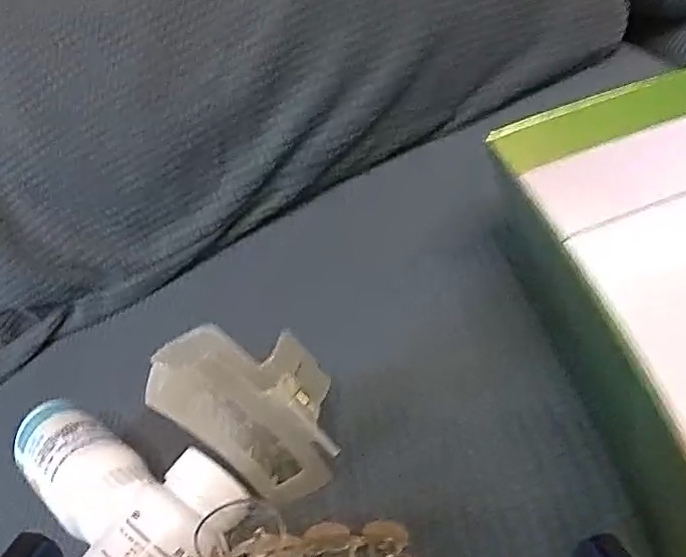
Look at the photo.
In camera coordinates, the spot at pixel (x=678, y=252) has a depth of 25 cm.
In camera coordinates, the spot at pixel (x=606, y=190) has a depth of 26 cm.
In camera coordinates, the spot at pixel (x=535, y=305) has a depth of 27 cm.
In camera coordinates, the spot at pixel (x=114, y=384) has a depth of 37 cm.
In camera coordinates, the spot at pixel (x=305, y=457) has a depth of 23 cm.
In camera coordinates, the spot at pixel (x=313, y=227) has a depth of 40 cm.
